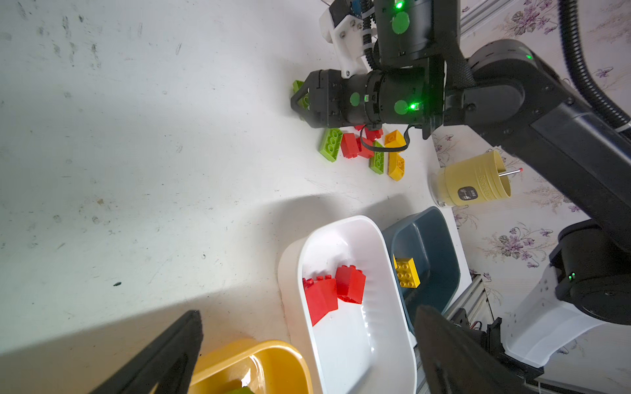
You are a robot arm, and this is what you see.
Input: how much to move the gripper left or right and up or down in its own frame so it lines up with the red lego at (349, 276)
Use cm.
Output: The gripper should go 5.7 cm right and 15.2 cm down.
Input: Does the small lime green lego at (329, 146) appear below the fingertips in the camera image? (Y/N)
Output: N.
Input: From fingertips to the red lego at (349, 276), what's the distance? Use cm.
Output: 23.6 cm away.
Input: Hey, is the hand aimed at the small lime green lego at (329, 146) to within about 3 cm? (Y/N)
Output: N.
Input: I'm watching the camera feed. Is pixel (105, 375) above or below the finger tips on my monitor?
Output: In the shot, pixel (105, 375) is below the finger tips.
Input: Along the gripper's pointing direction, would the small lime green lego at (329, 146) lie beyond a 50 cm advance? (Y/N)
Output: N.
